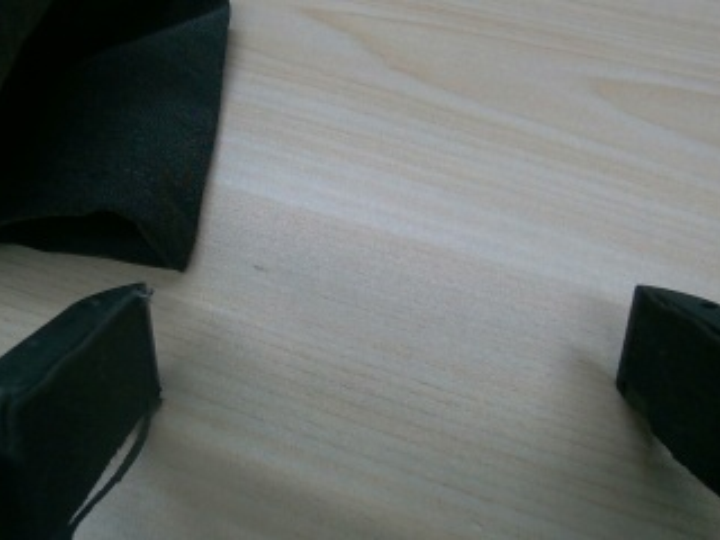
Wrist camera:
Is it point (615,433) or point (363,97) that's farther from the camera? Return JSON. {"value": "point (363,97)"}
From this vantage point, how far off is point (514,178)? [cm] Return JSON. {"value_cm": 12.4}
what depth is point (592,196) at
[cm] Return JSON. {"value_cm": 12.2}
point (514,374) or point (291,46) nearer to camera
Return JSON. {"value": "point (514,374)"}
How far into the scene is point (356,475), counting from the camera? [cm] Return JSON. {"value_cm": 9.3}
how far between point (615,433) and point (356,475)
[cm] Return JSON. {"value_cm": 5.2}
